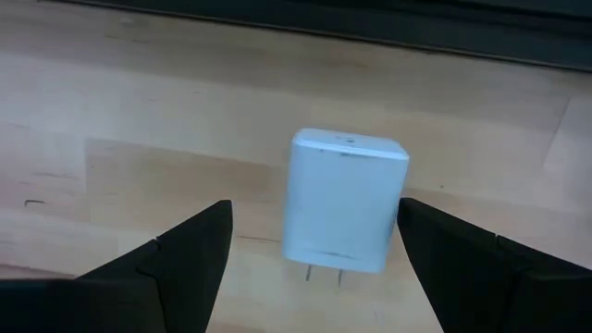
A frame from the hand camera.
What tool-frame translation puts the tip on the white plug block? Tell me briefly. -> Approximately 0.6 cm to the right, 0.9 cm up and 0.5 cm back.
